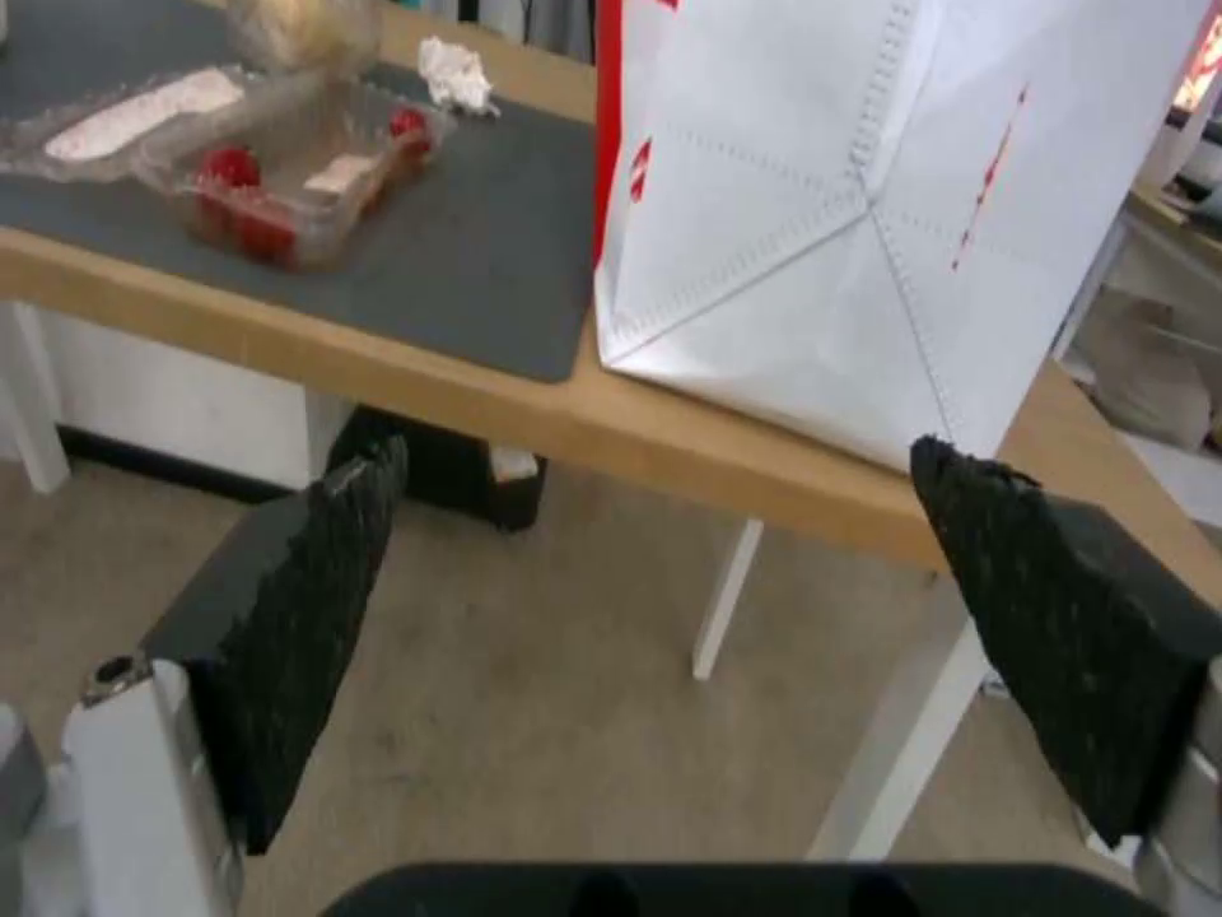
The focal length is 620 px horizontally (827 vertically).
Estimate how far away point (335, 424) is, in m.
1.339
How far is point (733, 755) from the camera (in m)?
1.171
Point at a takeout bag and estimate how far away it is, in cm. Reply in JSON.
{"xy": [866, 192], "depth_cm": 26.4}
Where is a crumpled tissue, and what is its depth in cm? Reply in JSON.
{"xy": [455, 75], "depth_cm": 55.9}
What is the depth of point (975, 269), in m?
0.266
